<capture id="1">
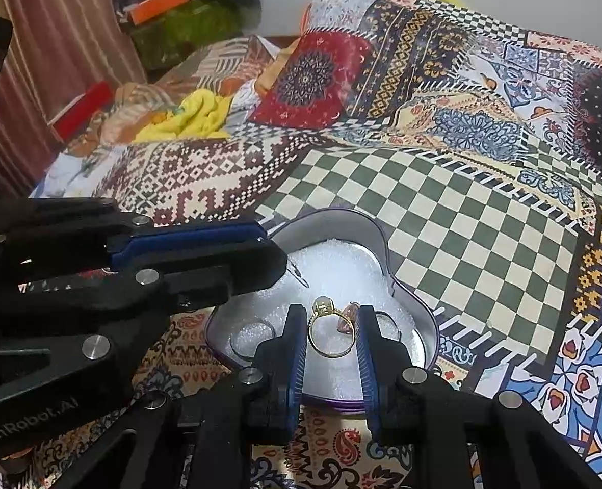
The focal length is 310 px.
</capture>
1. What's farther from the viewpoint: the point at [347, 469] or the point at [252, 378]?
The point at [347, 469]
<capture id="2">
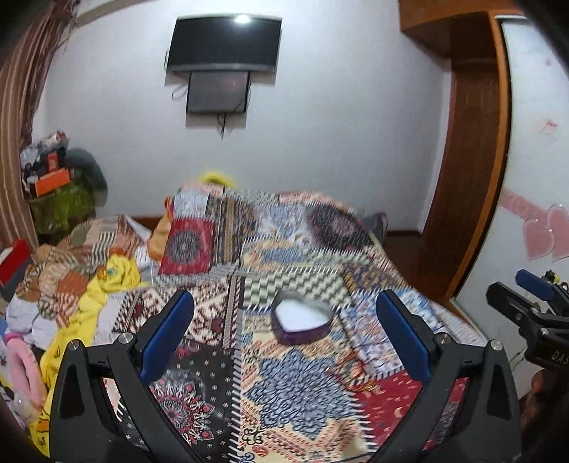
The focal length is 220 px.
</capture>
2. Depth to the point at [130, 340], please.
6.0 centimeters
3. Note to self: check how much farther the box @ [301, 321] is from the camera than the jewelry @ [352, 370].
7.7 centimeters
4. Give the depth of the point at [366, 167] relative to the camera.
168.2 centimeters
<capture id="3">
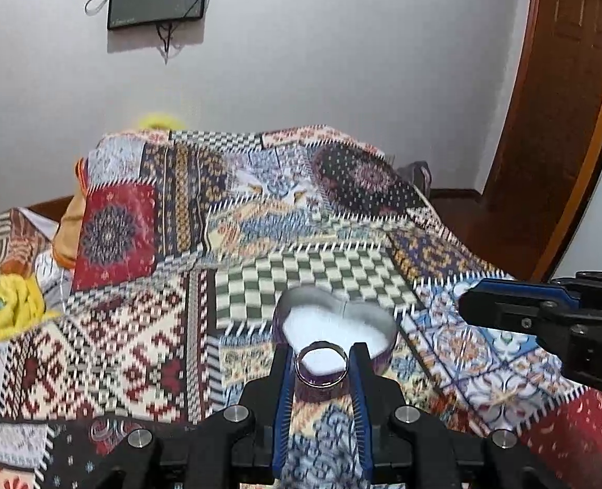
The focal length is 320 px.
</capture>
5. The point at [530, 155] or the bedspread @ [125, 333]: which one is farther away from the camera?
The point at [530, 155]
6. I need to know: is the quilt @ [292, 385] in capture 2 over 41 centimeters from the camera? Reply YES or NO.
NO
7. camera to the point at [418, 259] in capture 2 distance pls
178.4 centimeters
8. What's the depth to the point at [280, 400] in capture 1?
7.4 centimeters
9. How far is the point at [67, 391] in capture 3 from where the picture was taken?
18.5 centimeters
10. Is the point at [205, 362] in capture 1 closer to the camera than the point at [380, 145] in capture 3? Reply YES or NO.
YES
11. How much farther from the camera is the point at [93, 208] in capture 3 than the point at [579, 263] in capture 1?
36.6 centimeters
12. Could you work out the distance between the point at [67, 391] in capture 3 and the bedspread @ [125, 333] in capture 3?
7.8 centimeters
